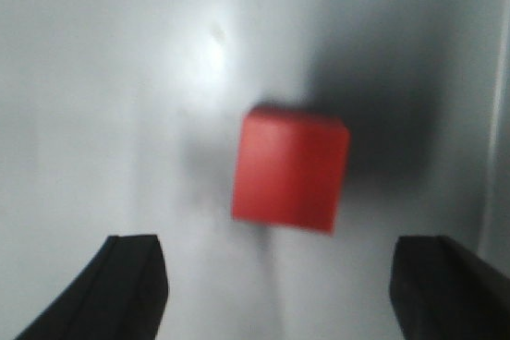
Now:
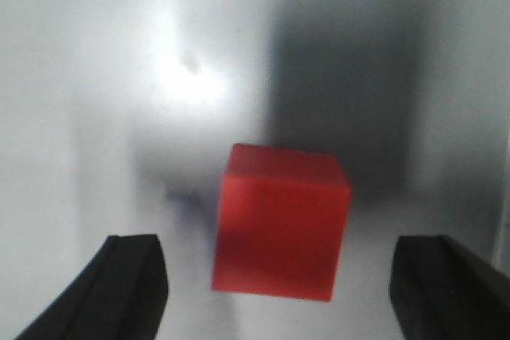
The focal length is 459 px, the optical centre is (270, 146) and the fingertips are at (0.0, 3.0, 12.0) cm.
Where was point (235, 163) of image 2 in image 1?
[252, 113]
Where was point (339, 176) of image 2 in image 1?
[340, 125]
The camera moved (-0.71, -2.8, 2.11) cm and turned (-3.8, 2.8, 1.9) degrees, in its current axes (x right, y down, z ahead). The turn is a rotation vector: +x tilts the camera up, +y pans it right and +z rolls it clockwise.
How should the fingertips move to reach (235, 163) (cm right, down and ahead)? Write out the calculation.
Same point in image 1: (252, 113)
Lens distortion: small
With the camera's turn undone = (252, 113) rotated by (3.8, -2.8, -1.9) degrees = (228, 83)
Shift in y = 83 - 163 = -80 px
Pixels from centre = 83 - 146 = -63 px
Depth = (focal length * move down - pixels from centre * move ahead) / shift = (459 * (-2.8) - (-63) * 2.11) / (-80) = (-1285.2 - (-132.93)) / (-80) = -1152.27 / (-80) = 14.4 cm
Right of the camera = (x - centre x) * depth / focal length = (235 - 270) * 14.4 / 459 = -1.1 cm
Down from the camera = (y - centre y) * depth / focal length = (163 - 146) * 14.4 / 459 = 0.5 cm
Offset = (right, down, depth) - fingertips = (-1.1, 0.5, 14.4) - (0.0, 3.0, 12.0) = (-1.1, -2.5, 2.4) cm
Would the fingertips close on that exact spot? no
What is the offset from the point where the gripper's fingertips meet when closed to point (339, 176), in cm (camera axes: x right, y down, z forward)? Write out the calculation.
Same point in image 1: (340, 125)
Lens distortion: small
With the camera's turn undone = (340, 125) rotated by (3.8, -2.8, -1.9) degrees = (316, 93)
Shift in y = 93 - 176 = -83 px
Pixels from centre = 93 - 146 = -53 px
Depth = (focal length * move down - pixels from centre * move ahead) / shift = (459 * (-2.8) - (-53) * 2.11) / (-83) = (-1285.2 - (-111.83)) / (-83) = -1173.37 / (-83) = 14.1 cm
Right of the camera = (x - centre x) * depth / focal length = (339 - 270) * 14.1 / 459 = 2.1 cm
Down from the camera = (y - centre y) * depth / focal length = (176 - 146) * 14.1 / 459 = 0.9 cm
Offset = (right, down, depth) - fingertips = (2.1, 0.9, 14.1) - (0.0, 3.0, 12.0) = (2.1, -2.1, 2.1) cm
Would the fingertips close on that exact spot? no
